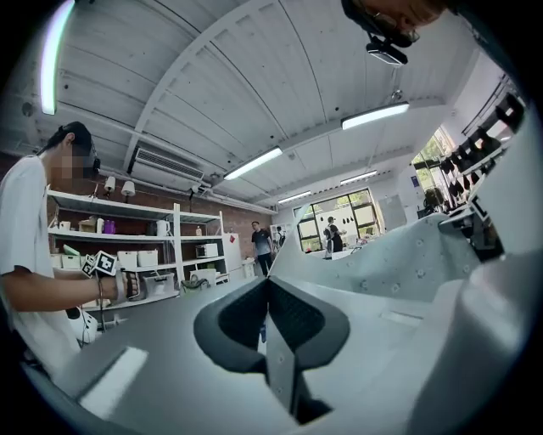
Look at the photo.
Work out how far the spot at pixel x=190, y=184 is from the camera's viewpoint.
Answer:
It's roughly 249.2 cm from the lens.
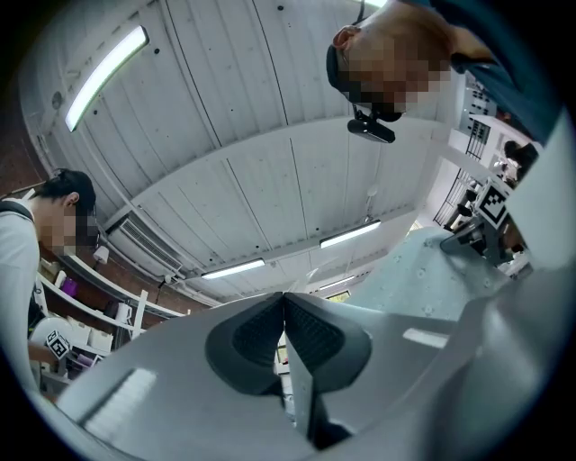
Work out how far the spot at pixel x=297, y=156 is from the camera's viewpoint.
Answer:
It's roughly 148.5 cm from the lens.
